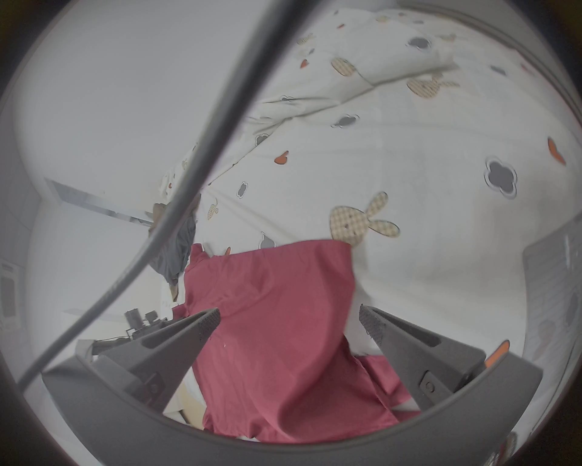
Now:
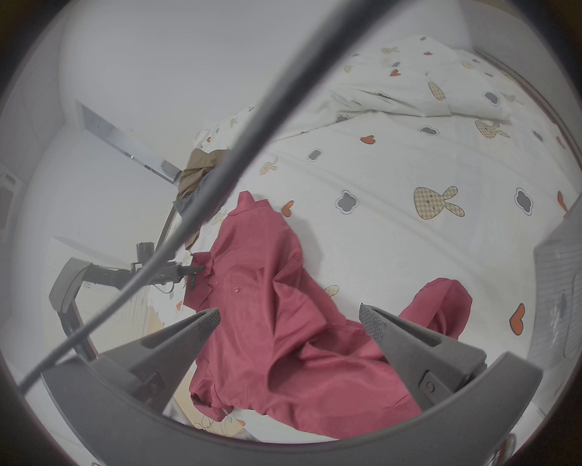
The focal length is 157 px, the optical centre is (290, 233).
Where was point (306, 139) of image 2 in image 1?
[236, 172]
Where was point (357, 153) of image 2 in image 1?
[273, 179]
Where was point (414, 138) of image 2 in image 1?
[329, 138]
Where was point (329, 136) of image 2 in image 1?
[252, 163]
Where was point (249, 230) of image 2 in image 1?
[198, 287]
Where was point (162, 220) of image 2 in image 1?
hidden
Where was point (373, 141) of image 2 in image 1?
[285, 160]
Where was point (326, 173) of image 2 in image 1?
[249, 212]
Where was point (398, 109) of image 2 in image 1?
[309, 107]
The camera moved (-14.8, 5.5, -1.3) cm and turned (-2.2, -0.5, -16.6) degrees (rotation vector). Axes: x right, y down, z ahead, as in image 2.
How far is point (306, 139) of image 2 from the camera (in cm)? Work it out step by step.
In image 1: (236, 172)
Lens distortion: too large to triangulate
Depth by eye ≈ 44.5 cm
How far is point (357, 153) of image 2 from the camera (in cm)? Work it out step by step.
In image 1: (273, 179)
Lens distortion: too large to triangulate
Depth by eye ≈ 31.2 cm
